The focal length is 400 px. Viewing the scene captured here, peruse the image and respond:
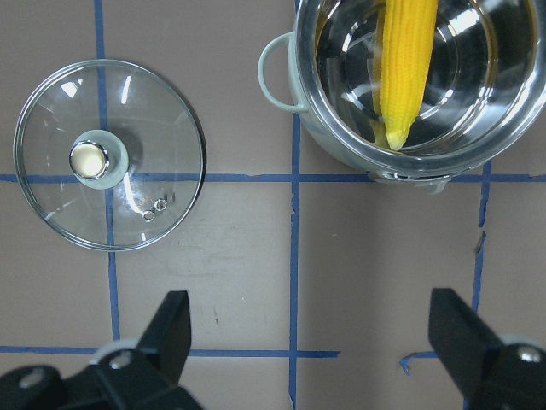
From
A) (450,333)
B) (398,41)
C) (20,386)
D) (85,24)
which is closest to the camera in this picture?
(20,386)

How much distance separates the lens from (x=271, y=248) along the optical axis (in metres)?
0.493

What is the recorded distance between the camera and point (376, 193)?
0.486 m

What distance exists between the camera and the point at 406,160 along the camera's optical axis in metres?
0.353

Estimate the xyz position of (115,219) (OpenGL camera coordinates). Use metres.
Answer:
(-0.202, -0.020, -0.491)

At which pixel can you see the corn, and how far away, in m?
[406, 68], 0.390 m

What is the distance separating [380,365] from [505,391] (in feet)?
1.536

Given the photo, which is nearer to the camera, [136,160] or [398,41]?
[398,41]

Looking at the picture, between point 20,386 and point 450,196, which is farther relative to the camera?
point 450,196

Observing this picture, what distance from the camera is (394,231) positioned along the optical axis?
49.6 cm

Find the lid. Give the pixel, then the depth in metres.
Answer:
(110,155), 0.449 metres

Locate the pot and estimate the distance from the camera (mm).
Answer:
[300,82], 339 mm

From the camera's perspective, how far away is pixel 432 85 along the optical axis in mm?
442

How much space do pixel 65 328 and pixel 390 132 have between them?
46.3 centimetres

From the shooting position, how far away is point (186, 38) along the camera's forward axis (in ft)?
1.526

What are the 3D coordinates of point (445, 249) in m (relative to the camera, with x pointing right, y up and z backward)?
(0.209, -0.058, -0.503)

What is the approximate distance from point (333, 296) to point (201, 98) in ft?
0.954

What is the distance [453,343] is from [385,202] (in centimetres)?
37.4

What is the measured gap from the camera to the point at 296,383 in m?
0.513

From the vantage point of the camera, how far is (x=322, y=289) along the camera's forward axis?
49.9 centimetres
